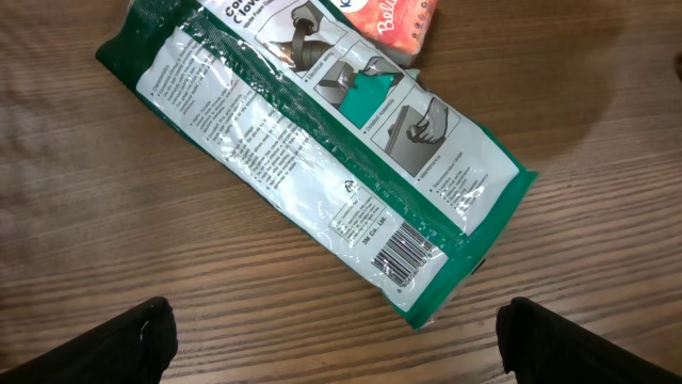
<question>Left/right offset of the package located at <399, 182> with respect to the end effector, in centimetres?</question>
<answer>right 3.7</answer>
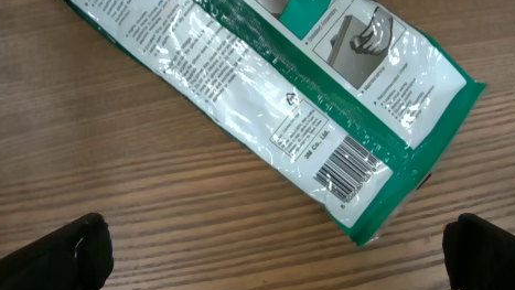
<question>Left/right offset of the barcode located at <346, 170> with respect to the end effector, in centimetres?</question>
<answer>right 4.1</answer>
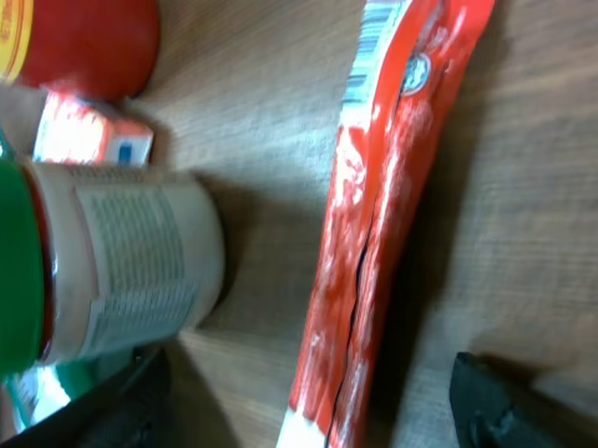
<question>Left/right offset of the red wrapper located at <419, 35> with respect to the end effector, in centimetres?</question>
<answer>right 2.4</answer>
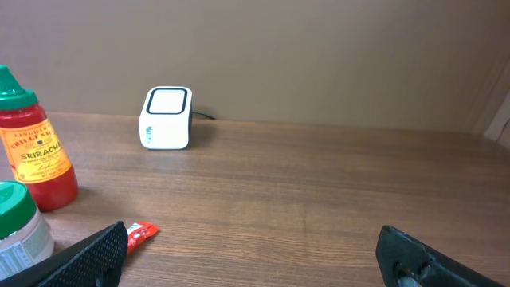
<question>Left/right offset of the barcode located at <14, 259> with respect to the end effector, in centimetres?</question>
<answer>left 22.0</answer>
